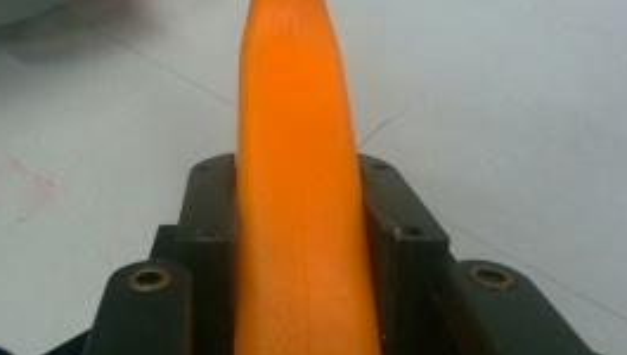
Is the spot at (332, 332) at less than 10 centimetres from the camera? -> yes
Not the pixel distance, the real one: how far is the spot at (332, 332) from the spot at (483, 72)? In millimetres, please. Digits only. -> 177
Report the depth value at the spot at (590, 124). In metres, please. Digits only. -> 0.20
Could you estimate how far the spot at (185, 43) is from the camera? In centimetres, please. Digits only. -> 28
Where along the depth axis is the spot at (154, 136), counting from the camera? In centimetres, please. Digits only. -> 24
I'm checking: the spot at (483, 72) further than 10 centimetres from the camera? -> yes
